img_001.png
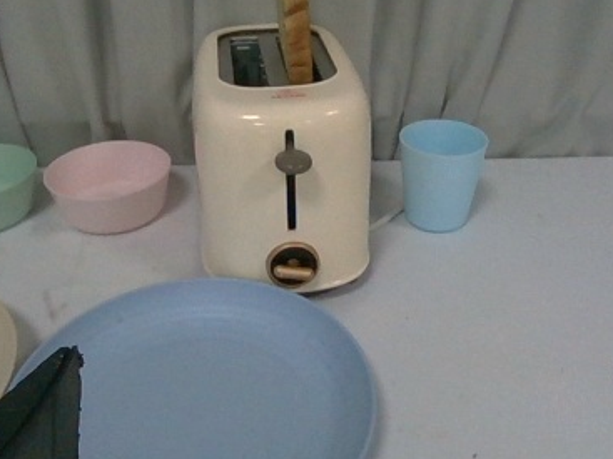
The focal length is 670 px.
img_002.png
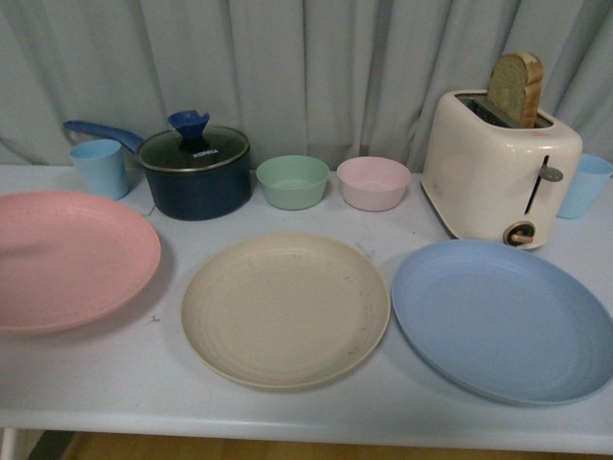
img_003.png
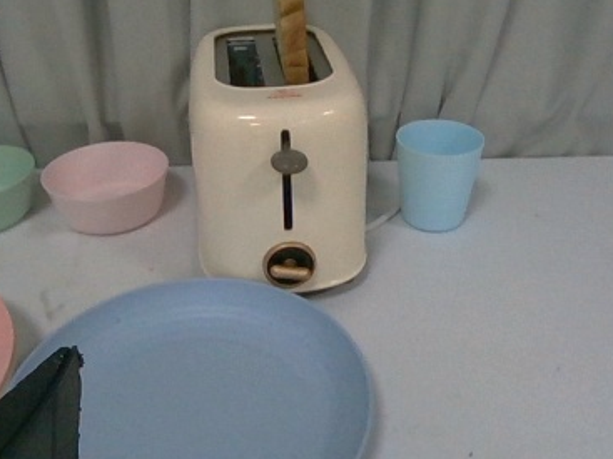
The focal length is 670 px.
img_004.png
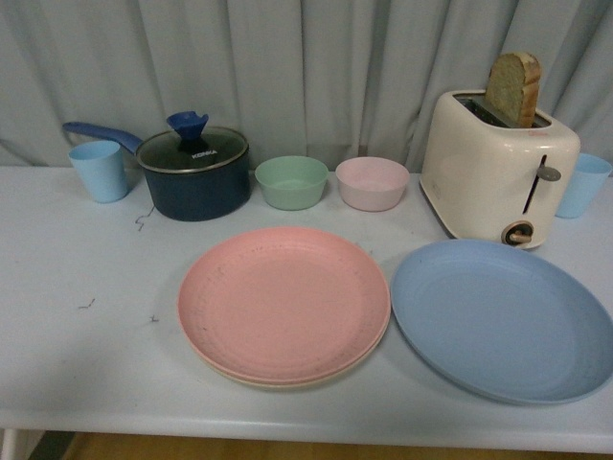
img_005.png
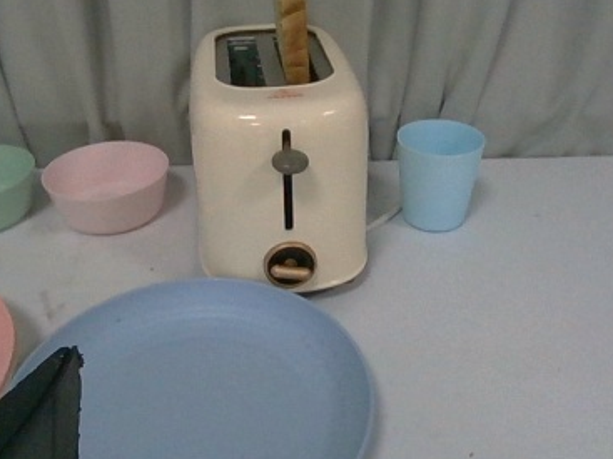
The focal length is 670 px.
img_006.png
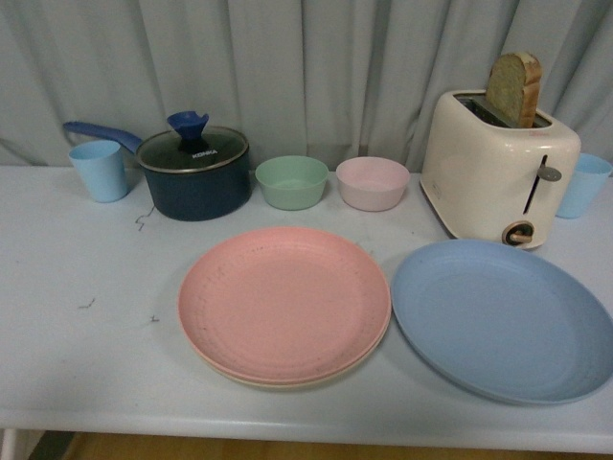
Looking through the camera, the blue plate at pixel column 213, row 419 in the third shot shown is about 431mm away.
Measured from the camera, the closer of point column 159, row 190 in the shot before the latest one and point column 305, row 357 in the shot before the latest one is point column 305, row 357 in the shot before the latest one.
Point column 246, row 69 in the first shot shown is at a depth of 542mm.
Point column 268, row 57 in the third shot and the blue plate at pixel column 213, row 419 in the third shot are 303mm apart.
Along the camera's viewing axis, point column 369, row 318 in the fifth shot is 526mm out.
